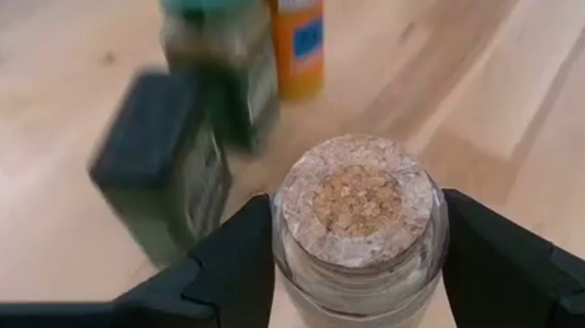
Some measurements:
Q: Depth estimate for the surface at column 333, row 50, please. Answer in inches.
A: 12.1 in
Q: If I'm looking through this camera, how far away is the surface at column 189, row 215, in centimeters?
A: 19.3 cm
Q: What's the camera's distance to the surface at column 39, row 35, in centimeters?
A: 32.5 cm
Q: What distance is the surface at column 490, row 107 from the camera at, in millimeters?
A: 275 mm
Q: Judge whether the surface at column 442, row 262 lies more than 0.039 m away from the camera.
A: yes
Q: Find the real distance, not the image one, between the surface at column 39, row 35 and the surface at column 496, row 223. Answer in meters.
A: 0.345 m
